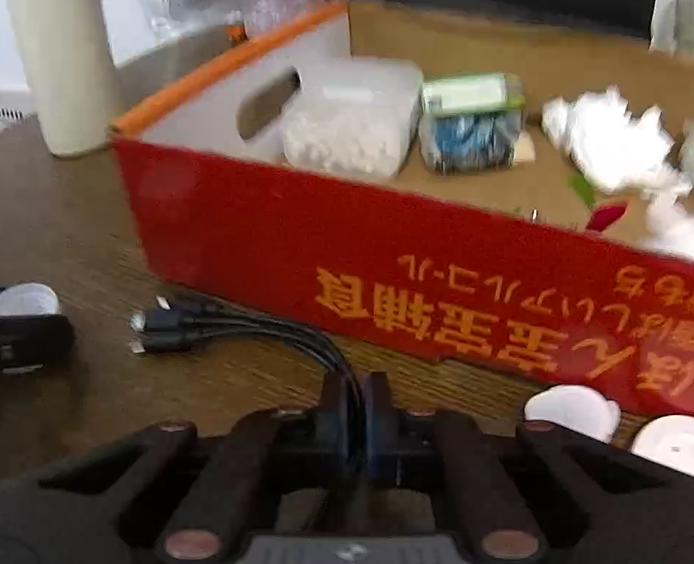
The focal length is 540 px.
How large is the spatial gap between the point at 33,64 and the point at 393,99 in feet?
0.770

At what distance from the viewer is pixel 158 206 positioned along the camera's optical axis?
0.637ft

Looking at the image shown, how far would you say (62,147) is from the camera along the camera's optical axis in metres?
0.328

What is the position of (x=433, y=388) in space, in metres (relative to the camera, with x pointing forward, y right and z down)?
(0.181, 0.029, 0.037)

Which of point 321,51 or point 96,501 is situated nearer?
point 96,501

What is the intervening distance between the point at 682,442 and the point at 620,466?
3.86 inches

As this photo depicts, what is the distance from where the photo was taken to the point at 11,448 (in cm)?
16.3

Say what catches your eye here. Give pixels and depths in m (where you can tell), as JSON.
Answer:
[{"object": "cable", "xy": [231, 319]}, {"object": "red box", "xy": [425, 272], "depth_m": 0.159}]

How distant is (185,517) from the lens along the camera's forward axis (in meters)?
0.062

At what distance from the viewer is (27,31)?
273 millimetres

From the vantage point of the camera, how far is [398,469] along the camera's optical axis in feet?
0.304

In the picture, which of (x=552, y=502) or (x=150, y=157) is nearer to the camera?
(x=552, y=502)

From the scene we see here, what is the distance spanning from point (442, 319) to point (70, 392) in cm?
13.9

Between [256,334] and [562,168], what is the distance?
198 mm

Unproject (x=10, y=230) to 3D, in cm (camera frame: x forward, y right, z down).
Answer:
(26.9, -19.5, -2.8)

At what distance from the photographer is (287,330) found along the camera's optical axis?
0.652 feet

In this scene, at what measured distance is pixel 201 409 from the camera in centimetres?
17.8

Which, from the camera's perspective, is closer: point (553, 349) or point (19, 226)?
point (553, 349)
